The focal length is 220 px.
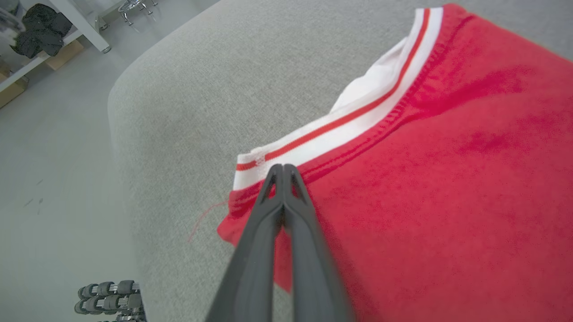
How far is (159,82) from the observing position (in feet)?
0.826

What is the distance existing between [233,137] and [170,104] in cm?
10.1

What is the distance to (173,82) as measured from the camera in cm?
23.9

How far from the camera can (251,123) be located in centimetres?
16.9

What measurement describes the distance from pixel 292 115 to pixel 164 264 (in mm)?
133

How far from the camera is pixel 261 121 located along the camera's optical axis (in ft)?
0.547

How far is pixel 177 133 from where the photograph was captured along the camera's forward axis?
0.198m

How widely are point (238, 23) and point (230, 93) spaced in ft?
0.451

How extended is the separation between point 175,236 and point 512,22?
0.301 meters

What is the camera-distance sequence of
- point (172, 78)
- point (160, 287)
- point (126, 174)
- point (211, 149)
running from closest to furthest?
point (160, 287), point (211, 149), point (126, 174), point (172, 78)

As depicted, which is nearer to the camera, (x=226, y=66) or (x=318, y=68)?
(x=318, y=68)

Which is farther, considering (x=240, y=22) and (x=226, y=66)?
(x=240, y=22)

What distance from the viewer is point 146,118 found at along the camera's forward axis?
228 mm

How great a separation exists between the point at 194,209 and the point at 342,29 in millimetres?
203

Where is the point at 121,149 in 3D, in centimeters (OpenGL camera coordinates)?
(-16.8, 1.0, -22.2)

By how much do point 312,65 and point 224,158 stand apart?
0.104 meters

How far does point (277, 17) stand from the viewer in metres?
0.252

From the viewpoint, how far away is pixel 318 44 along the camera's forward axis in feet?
0.651

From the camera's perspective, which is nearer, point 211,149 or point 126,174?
point 211,149

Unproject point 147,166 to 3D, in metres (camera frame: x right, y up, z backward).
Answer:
(-0.124, -0.006, -0.195)

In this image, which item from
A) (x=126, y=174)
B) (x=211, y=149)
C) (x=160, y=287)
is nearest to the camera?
(x=160, y=287)

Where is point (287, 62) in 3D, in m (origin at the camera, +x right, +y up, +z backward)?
(0.002, 0.087, -0.196)

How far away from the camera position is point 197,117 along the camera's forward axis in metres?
0.197
